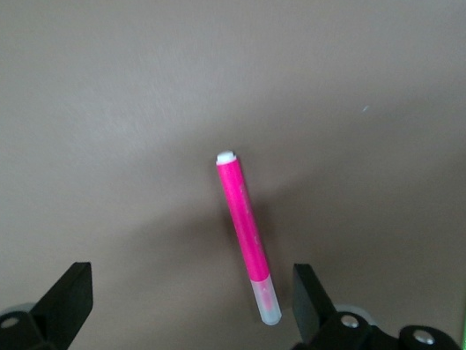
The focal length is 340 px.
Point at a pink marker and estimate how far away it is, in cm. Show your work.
Position in the image: (228, 168)
Opposite edges: (224, 151), (274, 324)
Apparent size = sqrt((274 - 224)^2 + (324 - 151)^2) = 180 px
True size: about 13.6 cm
Distance = focal length * true size / apparent size = 340 * 13.6 / 180 = 25.7 cm
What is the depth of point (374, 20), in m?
0.235
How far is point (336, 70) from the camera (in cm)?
23.9
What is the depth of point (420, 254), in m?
0.254
